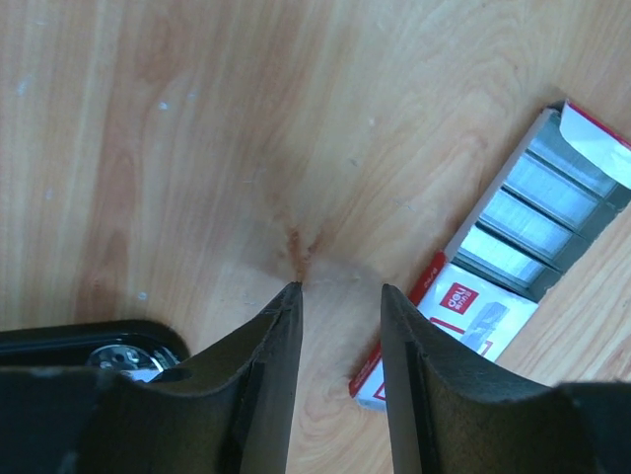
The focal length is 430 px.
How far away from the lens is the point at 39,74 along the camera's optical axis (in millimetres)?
128

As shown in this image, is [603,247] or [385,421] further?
[385,421]

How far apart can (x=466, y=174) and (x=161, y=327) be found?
0.123m

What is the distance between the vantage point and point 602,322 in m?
0.157

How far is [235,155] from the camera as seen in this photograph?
5.32 inches

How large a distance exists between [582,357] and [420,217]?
9.4 cm

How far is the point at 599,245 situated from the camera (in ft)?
0.469

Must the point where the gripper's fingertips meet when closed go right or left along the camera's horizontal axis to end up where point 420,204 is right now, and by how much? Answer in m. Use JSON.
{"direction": "right", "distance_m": 0.026}

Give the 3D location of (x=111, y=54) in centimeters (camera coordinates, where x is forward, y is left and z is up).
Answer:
(12.4, 5.7, 5.2)

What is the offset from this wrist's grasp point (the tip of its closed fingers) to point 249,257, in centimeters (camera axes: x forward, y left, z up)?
(0.1, 3.2, 1.2)

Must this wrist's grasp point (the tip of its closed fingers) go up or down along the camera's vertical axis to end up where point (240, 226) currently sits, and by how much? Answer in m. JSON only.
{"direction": "up", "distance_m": 0.022}

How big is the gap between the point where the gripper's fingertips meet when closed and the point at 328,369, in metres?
0.041

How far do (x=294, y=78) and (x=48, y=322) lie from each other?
129 mm

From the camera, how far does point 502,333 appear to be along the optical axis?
0.147m

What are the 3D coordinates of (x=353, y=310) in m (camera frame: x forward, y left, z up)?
(0.158, -0.014, -0.027)

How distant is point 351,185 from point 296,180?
1.8 cm

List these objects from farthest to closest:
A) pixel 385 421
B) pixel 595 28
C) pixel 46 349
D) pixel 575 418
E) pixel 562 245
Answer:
pixel 385 421
pixel 46 349
pixel 562 245
pixel 595 28
pixel 575 418

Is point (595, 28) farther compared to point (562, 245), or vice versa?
point (562, 245)

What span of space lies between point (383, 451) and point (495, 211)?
123mm

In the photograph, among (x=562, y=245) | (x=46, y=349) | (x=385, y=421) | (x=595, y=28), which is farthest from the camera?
(x=385, y=421)

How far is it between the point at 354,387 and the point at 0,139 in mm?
145

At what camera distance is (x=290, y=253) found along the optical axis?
0.149 m

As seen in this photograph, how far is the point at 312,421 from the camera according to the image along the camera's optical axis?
0.183 metres

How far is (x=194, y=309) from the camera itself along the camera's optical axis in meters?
0.161

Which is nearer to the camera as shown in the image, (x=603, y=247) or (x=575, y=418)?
(x=575, y=418)

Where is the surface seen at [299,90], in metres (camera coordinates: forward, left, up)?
(0.126, 0.005, 0.043)

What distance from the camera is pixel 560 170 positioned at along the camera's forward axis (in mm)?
126
